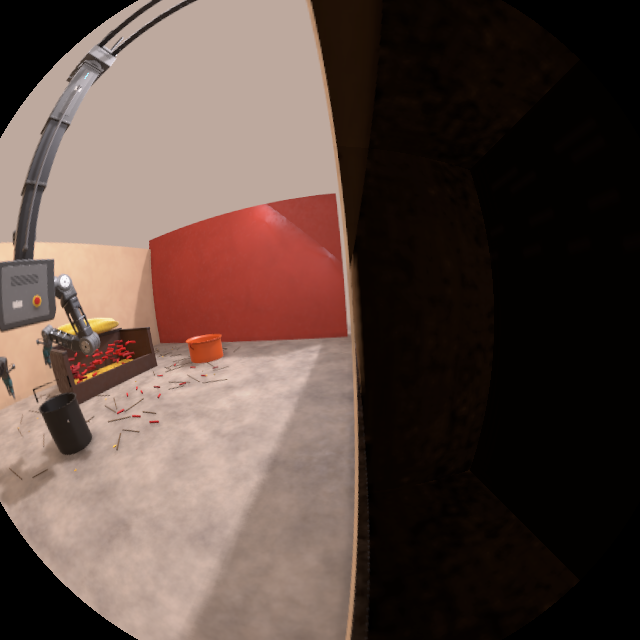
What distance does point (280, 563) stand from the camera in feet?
1.179

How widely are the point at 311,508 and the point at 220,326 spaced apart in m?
3.270

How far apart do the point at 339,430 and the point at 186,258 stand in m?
3.673

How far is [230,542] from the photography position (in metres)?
0.416

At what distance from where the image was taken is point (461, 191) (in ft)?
0.216

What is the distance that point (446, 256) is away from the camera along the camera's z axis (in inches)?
3.67

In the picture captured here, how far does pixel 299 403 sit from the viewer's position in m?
1.406

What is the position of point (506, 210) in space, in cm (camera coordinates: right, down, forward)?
(5.5, -3.2, 4.3)

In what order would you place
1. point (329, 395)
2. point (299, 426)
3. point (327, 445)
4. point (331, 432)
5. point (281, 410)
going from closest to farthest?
point (327, 445)
point (331, 432)
point (299, 426)
point (281, 410)
point (329, 395)

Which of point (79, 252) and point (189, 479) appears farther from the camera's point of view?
point (79, 252)

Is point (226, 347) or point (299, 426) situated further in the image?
point (226, 347)

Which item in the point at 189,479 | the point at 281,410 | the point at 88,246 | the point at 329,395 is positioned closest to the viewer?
the point at 189,479

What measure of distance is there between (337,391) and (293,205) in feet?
8.681

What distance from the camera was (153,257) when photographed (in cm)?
337.4

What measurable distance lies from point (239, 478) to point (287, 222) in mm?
3077

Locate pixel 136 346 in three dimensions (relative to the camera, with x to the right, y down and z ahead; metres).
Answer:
(-2.439, 0.352, 2.228)

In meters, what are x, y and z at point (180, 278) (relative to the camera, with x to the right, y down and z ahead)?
(-2.475, -0.736, 3.354)

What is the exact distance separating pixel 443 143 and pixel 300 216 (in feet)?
10.595

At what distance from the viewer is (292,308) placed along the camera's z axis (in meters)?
3.185

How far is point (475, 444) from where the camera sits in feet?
0.210

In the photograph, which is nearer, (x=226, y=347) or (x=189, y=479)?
(x=189, y=479)

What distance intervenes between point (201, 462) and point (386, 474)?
3.170 ft

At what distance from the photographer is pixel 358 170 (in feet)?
1.034
